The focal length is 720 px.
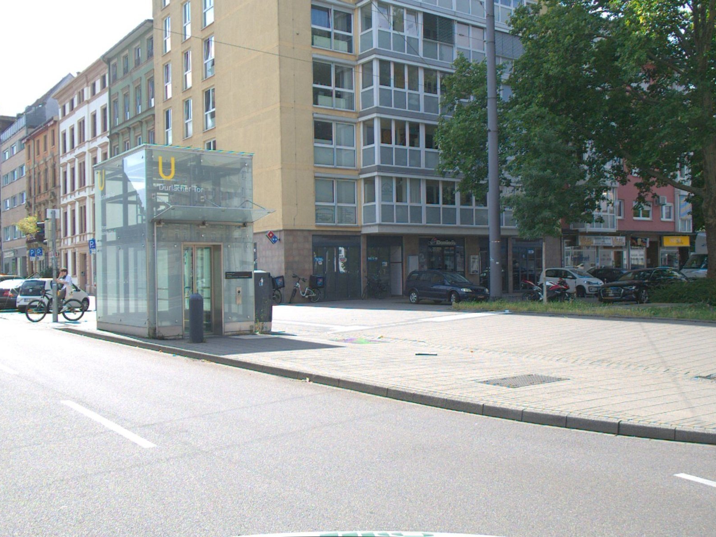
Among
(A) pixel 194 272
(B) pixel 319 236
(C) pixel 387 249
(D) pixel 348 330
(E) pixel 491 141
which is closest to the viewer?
(A) pixel 194 272

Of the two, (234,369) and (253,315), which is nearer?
(234,369)

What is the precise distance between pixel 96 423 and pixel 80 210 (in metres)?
55.5

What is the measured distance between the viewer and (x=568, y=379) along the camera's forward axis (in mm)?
10442

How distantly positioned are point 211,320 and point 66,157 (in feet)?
168

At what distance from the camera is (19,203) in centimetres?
7793

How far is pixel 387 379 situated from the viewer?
1031 cm

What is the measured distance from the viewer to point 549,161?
23663 millimetres

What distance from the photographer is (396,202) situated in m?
35.7

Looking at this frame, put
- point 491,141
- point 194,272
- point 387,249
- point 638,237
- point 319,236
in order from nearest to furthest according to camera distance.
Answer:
point 194,272 < point 491,141 < point 319,236 < point 387,249 < point 638,237

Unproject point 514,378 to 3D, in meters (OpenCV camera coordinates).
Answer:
(2.24, 1.50, 10.44)

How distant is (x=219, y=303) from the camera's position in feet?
57.7

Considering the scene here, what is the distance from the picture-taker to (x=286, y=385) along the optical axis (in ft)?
34.2

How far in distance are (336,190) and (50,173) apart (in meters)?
42.2

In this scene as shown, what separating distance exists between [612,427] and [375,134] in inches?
1141

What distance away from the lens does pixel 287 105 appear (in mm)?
33570

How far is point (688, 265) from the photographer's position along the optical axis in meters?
34.9

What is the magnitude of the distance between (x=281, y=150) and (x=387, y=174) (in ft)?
17.6

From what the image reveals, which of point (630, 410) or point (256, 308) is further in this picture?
point (256, 308)

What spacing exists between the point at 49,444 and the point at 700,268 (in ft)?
108

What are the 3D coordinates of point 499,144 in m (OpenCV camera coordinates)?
(5.68, -4.73, 29.09)

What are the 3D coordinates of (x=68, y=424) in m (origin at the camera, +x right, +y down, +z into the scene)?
(-3.18, 1.64, 7.87)

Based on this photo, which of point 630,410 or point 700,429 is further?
point 630,410
